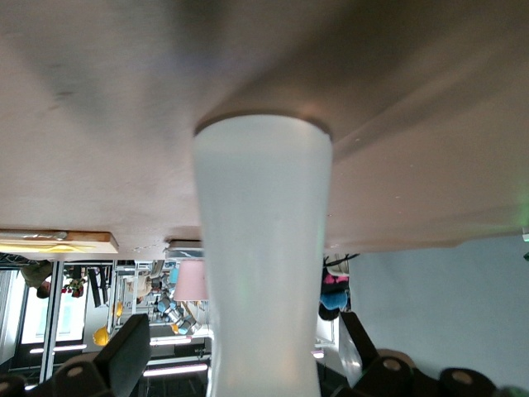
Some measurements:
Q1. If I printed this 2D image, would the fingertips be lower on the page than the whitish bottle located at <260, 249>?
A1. Yep

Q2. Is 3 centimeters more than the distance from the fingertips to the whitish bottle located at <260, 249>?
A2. Nope

